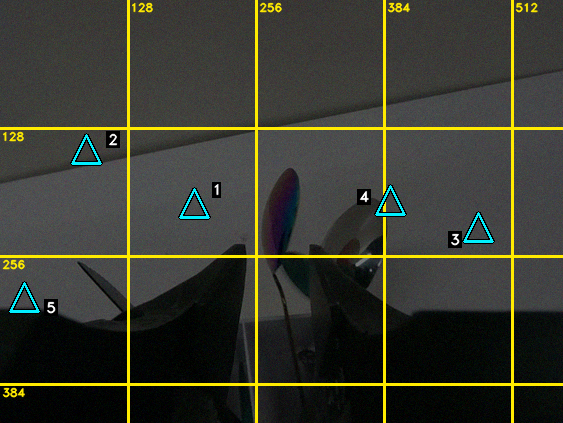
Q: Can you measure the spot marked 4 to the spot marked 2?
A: Measured point to point, the spot marked 4 and the spot marked 2 are 35.3 cm apart.
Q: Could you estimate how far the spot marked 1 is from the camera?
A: The camera sees the spot marked 1 at a depth of 37.9 cm.
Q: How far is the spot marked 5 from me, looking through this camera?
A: The camera depth at the spot marked 5 is 34.3 cm.
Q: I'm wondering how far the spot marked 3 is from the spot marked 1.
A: As the crow flies, the spot marked 1 to the spot marked 3 is 29.2 cm.
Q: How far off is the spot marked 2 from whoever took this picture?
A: The distance between the lens and the spot marked 2 is 40.5 cm.
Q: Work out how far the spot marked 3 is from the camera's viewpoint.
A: Seen from the camera, the spot marked 3 lies at a depth of 33.0 cm.
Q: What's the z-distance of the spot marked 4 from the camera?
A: The distance from the camera to the spot marked 4 comes out to 35.6 cm.
